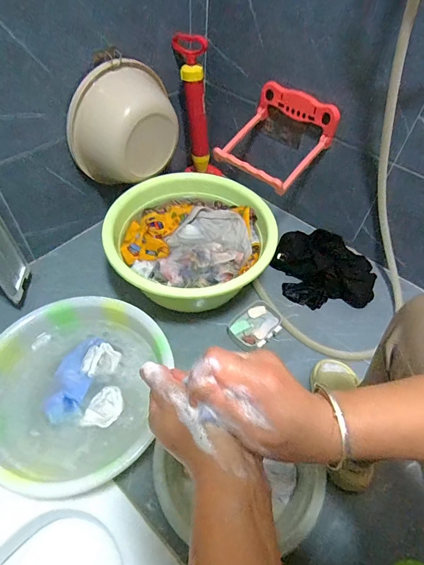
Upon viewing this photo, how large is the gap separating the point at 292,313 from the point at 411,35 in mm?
601

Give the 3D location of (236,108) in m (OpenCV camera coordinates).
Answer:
(0.072, -0.517, 1.020)

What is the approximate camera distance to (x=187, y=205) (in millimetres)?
902

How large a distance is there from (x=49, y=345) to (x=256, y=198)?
615mm

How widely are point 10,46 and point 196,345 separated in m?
0.71

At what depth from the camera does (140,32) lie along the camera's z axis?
2.801 feet

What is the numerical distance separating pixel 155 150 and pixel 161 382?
28.86 inches

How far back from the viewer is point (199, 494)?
23.0 cm

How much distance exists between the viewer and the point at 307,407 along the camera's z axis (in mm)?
251

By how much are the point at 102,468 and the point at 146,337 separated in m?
0.25

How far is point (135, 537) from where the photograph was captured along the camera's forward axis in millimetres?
590

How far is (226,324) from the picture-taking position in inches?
32.84

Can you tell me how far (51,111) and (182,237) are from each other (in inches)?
15.71

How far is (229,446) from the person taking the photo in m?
0.25

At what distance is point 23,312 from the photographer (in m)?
0.86

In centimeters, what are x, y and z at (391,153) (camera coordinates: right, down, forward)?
(41.8, -29.9, 79.8)

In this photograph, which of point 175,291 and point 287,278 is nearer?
point 175,291

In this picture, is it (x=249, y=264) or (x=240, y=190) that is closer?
(x=249, y=264)

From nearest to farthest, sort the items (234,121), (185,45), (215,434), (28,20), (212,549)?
(212,549) < (215,434) < (28,20) < (185,45) < (234,121)

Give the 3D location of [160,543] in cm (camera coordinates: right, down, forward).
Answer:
(-8.7, 44.6, 58.5)

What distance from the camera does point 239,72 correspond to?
0.94 m

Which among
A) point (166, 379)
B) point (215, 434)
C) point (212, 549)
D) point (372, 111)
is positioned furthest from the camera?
point (372, 111)

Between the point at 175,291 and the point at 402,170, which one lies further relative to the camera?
the point at 402,170
